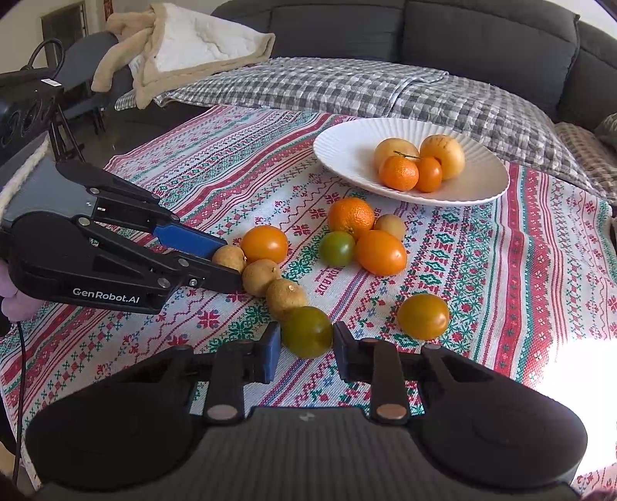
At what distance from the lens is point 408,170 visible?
23.9 cm

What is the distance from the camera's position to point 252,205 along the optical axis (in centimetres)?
26.4

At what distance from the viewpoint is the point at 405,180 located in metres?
0.242

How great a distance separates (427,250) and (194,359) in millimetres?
193

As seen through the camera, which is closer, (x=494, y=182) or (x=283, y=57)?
(x=494, y=182)

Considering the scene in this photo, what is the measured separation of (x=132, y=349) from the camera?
0.158m

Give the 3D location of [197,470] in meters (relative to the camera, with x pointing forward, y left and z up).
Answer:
(0.038, 0.019, -0.037)

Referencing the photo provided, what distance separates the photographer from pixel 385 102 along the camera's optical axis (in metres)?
0.411

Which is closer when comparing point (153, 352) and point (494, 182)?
point (153, 352)

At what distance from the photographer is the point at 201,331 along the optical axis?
0.171 meters

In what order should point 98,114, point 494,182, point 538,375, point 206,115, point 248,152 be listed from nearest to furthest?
point 538,375, point 494,182, point 248,152, point 206,115, point 98,114

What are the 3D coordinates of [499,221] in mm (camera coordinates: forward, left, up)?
(237, -193, 40)

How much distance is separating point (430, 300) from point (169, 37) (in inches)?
55.31

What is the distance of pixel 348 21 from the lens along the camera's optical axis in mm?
758

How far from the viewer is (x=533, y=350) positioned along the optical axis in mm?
139

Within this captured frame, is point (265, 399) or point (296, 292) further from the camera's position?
point (296, 292)

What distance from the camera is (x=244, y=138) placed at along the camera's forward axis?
413mm

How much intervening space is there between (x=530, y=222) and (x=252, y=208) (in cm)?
28.6

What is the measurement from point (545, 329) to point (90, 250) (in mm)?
273

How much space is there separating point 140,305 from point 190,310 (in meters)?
0.067

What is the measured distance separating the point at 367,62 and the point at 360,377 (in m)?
0.923

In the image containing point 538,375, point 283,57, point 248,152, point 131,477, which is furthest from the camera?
point 283,57

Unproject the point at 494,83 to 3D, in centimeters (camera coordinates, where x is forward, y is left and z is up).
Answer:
(57.7, -54.7, 51.9)
